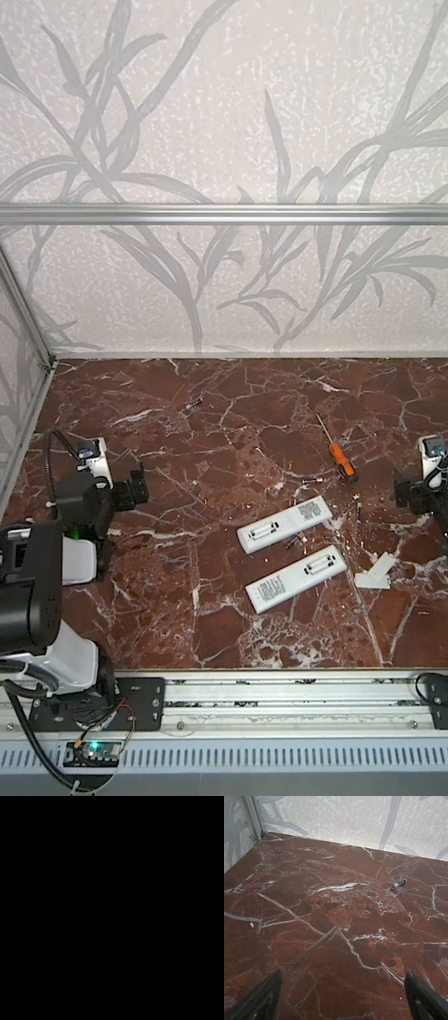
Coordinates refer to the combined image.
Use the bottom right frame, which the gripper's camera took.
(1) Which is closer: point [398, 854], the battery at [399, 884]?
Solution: The battery at [399, 884].
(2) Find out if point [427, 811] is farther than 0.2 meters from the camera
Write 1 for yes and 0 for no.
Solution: 1
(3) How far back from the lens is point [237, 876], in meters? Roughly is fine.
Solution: Approx. 0.25 meters.
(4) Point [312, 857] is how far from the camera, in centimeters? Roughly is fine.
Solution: Approx. 31 centimeters.
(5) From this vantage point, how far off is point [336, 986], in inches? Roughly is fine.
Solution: Approx. 6 inches.
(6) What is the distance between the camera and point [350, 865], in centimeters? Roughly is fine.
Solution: Approx. 31 centimeters.
